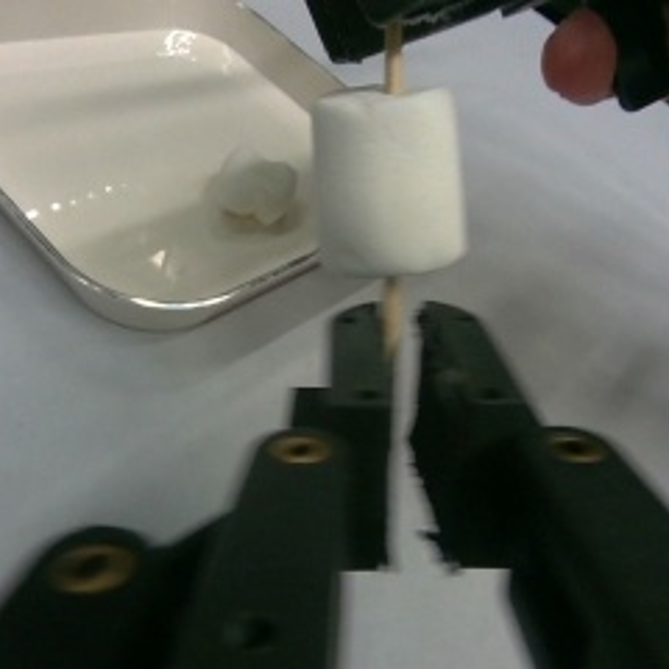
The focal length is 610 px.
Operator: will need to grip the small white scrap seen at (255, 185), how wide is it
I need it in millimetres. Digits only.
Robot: 26
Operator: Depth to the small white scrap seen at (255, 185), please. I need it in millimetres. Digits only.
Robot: 200
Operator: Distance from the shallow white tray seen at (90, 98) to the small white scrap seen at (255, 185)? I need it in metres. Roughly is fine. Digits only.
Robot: 0.07
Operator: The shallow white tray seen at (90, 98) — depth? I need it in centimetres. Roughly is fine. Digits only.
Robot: 22
